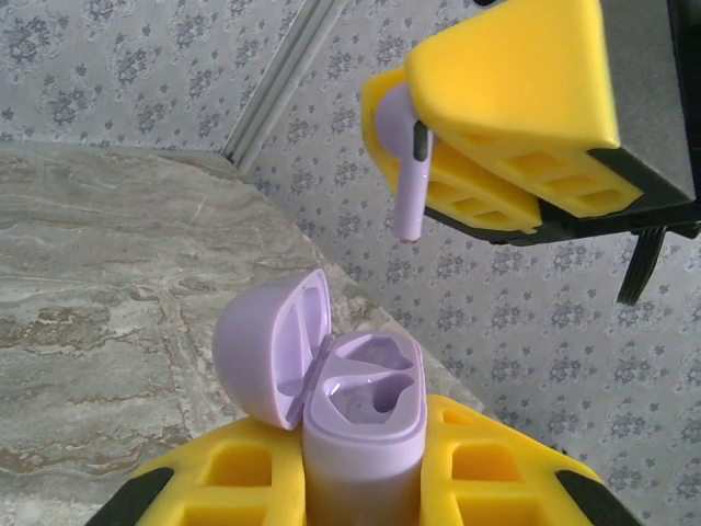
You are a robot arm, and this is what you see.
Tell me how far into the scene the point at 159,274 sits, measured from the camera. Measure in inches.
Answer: 16.8in
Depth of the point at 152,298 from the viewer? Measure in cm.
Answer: 39.7cm
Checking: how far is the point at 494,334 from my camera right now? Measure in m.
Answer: 0.677m
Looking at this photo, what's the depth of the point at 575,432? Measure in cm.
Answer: 65.6cm
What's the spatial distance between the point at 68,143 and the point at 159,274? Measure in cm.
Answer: 23.7cm
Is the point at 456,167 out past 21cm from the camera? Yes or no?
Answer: no
